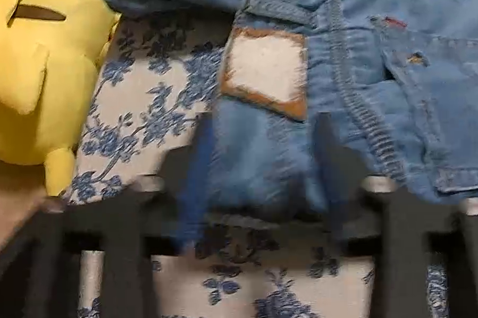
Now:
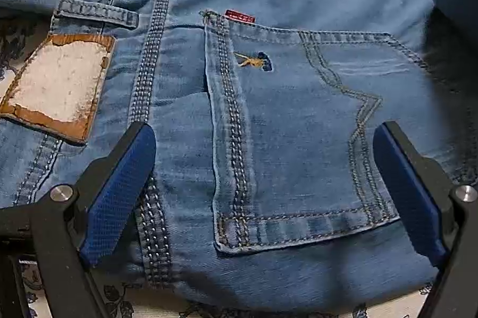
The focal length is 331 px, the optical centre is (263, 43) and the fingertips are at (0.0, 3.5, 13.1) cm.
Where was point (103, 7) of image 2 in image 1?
[288, 7]
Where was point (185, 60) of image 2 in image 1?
[371, 56]
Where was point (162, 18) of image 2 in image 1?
[340, 20]
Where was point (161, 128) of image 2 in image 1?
[381, 105]
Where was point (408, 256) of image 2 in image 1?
out of view
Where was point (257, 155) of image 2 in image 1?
[442, 126]
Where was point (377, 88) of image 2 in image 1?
out of view
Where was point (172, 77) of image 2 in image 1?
[364, 68]
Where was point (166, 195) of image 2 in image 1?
[399, 152]
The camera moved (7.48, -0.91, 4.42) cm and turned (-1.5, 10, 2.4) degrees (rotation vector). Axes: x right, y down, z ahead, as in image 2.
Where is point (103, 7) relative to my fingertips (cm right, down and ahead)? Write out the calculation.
Same point in image 1: (288, 7)
Lens distortion: too large to triangulate
Estimated depth ≈ 18.6 cm
Right of the camera ≈ -9.8 cm
Down from the camera ≈ -2.2 cm
Offset = (right, down, depth) - fingertips = (-9.8, -2.2, 18.6) - (0.0, 3.5, 13.1) = (-9.8, -5.7, 5.5) cm
Between the fingers? no
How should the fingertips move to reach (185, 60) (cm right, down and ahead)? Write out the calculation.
Same point in image 1: (371, 56)
Lens distortion: small
Without the rotation = (371, 56) rotated by (1.5, -10, -2.4) degrees = (310, 44)
Parallax in x = 310 - 185 = 125 px
Pixels from centre = 310 - 263 = 47 px
Depth = (focal length × move right - pixels from centre × move ahead) / parallax = (331 × 7.48 - 47 × 4.42) / 125 = (2475.88 - 207.74) / 125 = 2268.14 / 125 = 18.1 cm
Right of the camera = (x - centre x) × depth / focal length = (185 - 263) × 18.1 / 331 = -4.3 cm
Down from the camera = (y - centre y) × depth / focal length = (60 - 43) × 18.1 / 331 = 0.9 cm
Offset = (right, down, depth) - fingertips = (-4.3, 0.9, 18.1) - (0.0, 3.5, 13.1) = (-4.3, -2.6, 5.0) cm
Between the fingers? no
